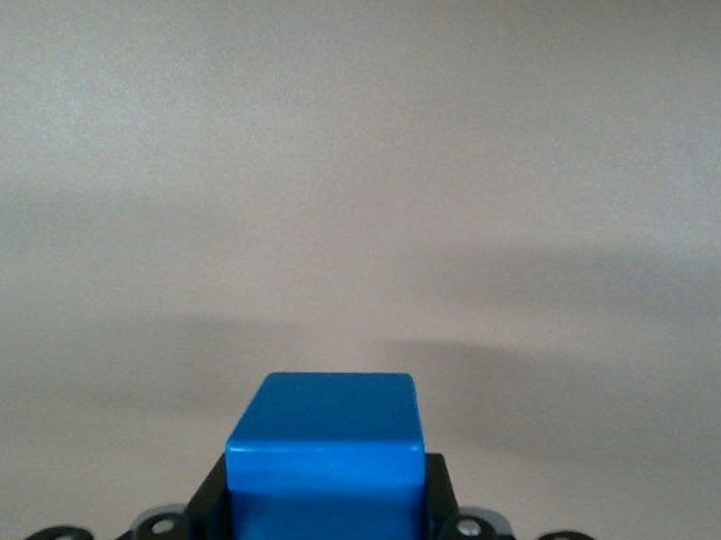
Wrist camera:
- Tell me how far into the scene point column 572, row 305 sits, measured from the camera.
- Roughly 271 mm.
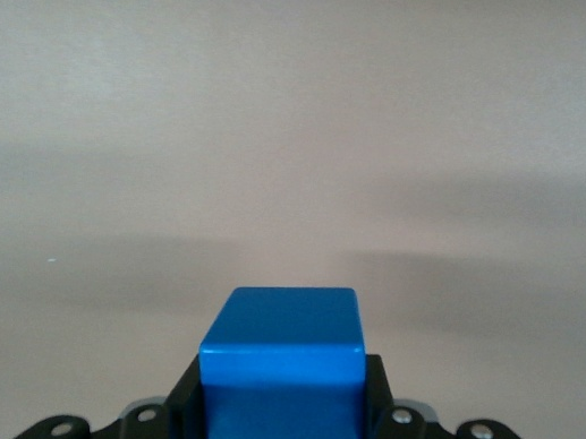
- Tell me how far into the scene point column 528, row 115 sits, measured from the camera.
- Roughly 282 mm.
